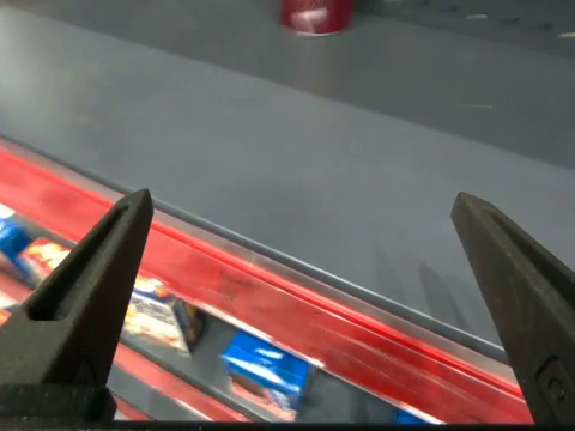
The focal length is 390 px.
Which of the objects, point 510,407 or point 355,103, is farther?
point 355,103

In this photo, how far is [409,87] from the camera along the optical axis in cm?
21.5

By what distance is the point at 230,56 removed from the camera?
0.725ft

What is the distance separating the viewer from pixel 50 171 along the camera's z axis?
175mm

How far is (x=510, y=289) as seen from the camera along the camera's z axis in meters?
0.09

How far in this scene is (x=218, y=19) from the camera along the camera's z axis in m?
0.24

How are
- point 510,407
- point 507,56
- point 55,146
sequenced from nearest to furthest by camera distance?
1. point 510,407
2. point 55,146
3. point 507,56

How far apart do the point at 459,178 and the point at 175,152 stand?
13.2 cm

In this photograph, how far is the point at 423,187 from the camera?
0.18 metres

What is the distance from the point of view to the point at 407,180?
18.0cm

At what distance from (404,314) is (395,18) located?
19.9cm

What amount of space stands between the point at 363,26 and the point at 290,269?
0.573 ft

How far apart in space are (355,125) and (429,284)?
0.09 m

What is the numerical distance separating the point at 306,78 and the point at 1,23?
18.8 cm

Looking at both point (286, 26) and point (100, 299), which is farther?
point (286, 26)

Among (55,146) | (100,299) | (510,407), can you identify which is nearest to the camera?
(100,299)

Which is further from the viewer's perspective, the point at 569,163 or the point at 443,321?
the point at 569,163

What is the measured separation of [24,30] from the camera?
8.87 inches

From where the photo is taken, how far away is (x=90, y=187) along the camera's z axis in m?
0.17

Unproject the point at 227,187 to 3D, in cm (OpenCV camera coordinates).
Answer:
(-2.7, -1.2, 17.2)

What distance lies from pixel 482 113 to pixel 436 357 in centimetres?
13.4

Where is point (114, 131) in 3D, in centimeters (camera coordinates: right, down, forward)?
(-8.3, -4.1, 18.5)

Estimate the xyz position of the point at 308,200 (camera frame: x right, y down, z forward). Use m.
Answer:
(0.009, -0.006, 0.171)
